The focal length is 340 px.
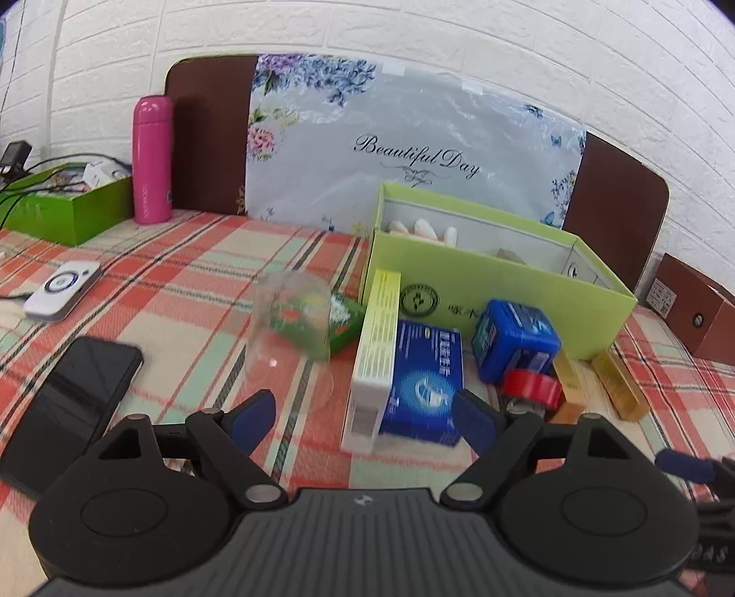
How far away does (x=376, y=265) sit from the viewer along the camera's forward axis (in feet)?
0.897

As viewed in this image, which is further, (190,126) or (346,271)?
(190,126)

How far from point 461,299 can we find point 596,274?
207 mm

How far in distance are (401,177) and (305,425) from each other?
1.190ft

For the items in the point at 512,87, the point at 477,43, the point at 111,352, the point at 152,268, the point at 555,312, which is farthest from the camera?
the point at 512,87

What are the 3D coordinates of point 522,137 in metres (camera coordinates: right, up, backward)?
(0.223, 0.241, -0.393)

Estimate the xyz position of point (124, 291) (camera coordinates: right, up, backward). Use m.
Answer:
(-0.235, 0.019, -0.278)

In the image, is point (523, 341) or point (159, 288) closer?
point (523, 341)

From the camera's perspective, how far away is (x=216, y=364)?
0.236 m

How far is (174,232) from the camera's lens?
40.2 cm

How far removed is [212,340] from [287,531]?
0.766 feet

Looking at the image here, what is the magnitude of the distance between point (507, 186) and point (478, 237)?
107 millimetres

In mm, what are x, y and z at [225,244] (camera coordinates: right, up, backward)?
(-169, 82, -393)

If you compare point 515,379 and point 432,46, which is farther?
point 432,46

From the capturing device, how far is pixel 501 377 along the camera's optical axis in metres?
0.258

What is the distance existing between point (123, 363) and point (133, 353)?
1.2 centimetres

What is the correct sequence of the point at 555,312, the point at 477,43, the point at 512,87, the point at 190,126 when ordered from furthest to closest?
1. the point at 190,126
2. the point at 512,87
3. the point at 477,43
4. the point at 555,312

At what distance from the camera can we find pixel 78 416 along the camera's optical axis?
0.510 feet

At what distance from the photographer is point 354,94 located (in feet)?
1.275

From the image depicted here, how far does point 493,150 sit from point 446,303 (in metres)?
0.269

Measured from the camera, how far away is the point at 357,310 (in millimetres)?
290

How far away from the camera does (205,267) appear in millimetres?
340

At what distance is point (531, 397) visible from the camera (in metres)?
0.218
